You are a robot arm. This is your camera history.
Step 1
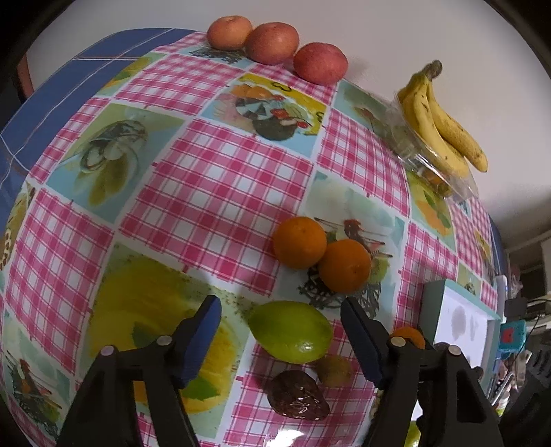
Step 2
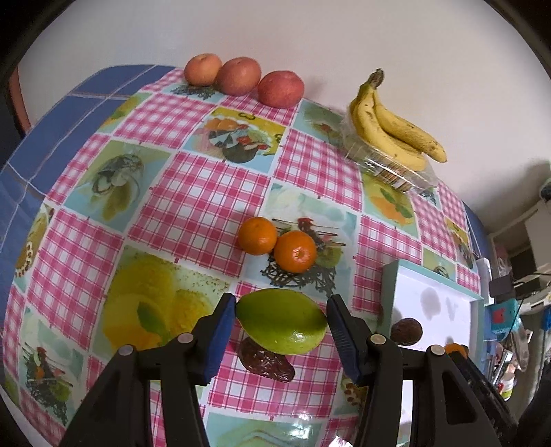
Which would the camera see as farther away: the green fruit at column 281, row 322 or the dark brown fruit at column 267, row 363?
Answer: Measured from the camera, the farther of the green fruit at column 281, row 322 and the dark brown fruit at column 267, row 363 is the dark brown fruit.
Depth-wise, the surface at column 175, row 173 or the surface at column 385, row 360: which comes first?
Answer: Looking at the surface at column 175, row 173 and the surface at column 385, row 360, what sits nearer the lens is the surface at column 385, row 360.
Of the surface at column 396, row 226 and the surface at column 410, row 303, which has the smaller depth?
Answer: Of the surface at column 410, row 303 and the surface at column 396, row 226, the one nearer the lens is the surface at column 410, row 303.
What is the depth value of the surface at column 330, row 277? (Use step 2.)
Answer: Measured from the camera, the surface at column 330, row 277 is 21.8 cm away.
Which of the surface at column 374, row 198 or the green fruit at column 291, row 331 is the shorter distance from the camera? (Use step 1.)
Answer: Of the surface at column 374, row 198 and the green fruit at column 291, row 331, the camera is closer to the green fruit at column 291, row 331.
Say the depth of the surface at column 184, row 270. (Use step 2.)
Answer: The image puts the surface at column 184, row 270 at a depth of 17.8 cm.
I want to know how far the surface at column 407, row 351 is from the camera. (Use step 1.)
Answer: Looking through the camera, the surface at column 407, row 351 is about 6.0 cm away.
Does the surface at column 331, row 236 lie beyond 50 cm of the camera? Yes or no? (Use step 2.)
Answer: no
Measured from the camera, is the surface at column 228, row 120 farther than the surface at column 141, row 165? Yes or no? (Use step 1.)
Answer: yes
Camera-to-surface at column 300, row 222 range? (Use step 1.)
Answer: Along the camera's viewing axis, the surface at column 300, row 222 is 13.5 cm out.
